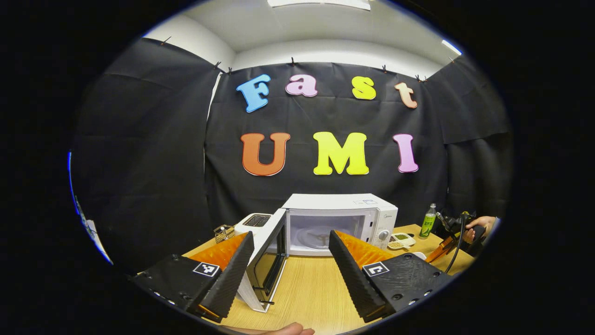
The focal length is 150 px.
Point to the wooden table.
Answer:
(311, 288)

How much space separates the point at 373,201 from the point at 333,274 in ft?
1.076

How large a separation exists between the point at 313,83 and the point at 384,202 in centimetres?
91.1

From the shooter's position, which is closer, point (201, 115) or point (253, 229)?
point (253, 229)

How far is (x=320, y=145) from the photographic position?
84.9cm

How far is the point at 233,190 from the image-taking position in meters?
0.840

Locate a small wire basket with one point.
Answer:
[224, 231]

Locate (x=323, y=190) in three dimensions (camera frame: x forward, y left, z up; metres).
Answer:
(0.837, -0.154, -0.126)

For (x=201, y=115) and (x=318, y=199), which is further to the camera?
(x=201, y=115)

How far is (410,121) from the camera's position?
0.741 metres

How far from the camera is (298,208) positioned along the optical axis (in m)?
0.448

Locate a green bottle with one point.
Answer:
(428, 221)

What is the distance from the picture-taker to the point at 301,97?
2.814 feet

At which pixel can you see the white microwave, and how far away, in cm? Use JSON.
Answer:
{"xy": [341, 204], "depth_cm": 48.4}

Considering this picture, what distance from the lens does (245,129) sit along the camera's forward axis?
2.817 feet

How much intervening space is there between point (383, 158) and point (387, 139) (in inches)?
5.82

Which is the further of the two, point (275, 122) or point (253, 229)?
point (275, 122)

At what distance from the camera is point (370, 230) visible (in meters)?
0.427

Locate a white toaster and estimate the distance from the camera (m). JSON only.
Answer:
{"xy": [253, 221], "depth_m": 0.509}

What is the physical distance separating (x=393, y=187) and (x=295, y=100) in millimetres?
869

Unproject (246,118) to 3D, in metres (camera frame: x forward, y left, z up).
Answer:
(0.863, 0.322, 0.377)

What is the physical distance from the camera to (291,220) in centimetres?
50.2
